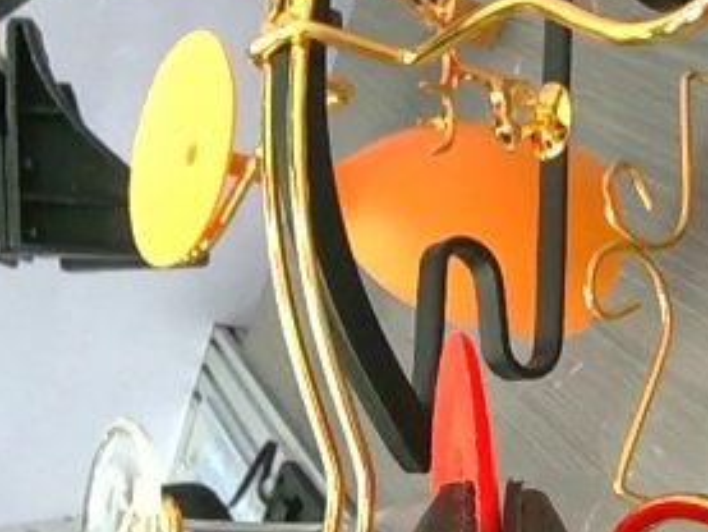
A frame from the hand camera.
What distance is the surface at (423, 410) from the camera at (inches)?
It's about 10 inches away.
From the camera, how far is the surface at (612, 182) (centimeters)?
Close to 37 centimeters.
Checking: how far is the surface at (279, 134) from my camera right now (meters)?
Around 0.25 meters.
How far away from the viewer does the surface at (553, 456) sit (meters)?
It's roughly 0.56 meters from the lens.
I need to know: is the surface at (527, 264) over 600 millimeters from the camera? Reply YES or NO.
NO.
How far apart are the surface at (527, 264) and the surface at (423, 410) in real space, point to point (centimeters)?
The distance is about 8 centimeters.
